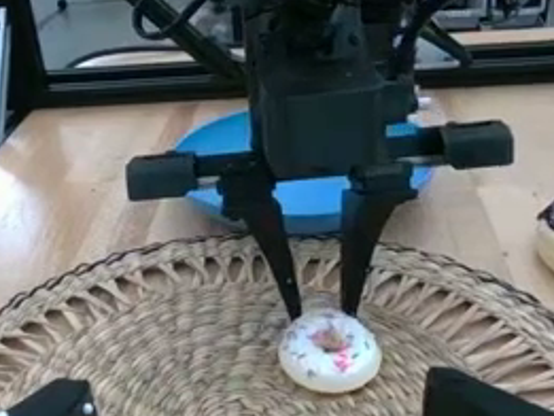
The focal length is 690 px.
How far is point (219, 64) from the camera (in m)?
0.704
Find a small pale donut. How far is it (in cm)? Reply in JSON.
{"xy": [327, 347], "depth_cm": 33.5}
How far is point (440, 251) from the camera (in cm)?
43.2
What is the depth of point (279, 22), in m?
0.304
